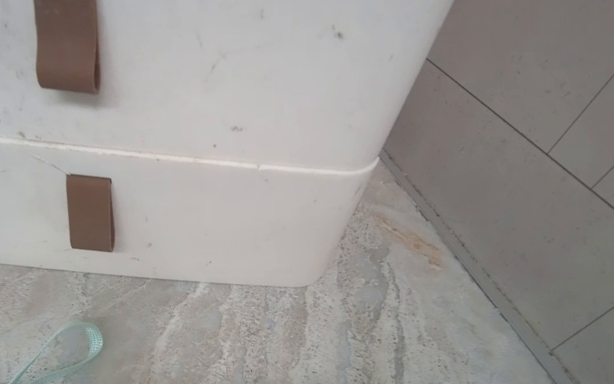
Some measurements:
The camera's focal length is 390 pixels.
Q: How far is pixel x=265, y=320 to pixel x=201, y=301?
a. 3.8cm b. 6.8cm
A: a. 3.8cm
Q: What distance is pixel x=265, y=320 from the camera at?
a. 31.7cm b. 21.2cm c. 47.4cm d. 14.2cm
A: b. 21.2cm
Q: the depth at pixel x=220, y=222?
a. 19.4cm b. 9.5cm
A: a. 19.4cm
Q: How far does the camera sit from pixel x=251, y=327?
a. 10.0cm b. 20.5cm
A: b. 20.5cm
